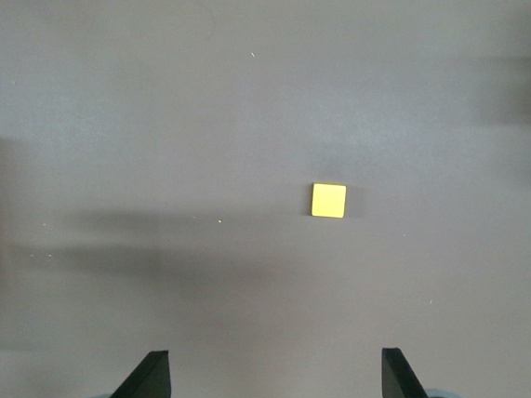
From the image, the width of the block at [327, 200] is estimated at 5.5 centimeters.
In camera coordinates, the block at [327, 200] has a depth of 55.9 centimeters.
